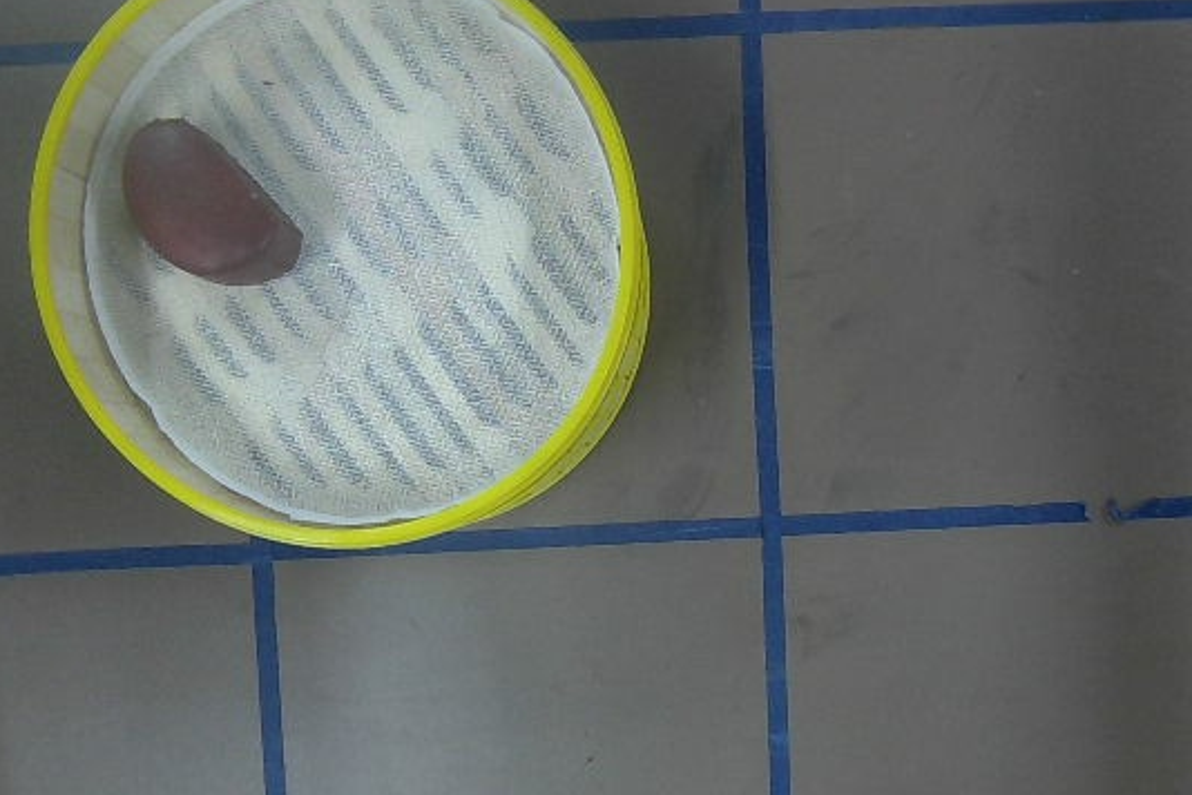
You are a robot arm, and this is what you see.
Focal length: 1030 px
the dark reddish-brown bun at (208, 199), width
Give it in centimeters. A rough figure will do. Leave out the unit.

4

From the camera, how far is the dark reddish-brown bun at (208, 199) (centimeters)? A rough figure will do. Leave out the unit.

36

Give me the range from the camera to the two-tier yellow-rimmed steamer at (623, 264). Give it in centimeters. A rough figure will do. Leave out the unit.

37

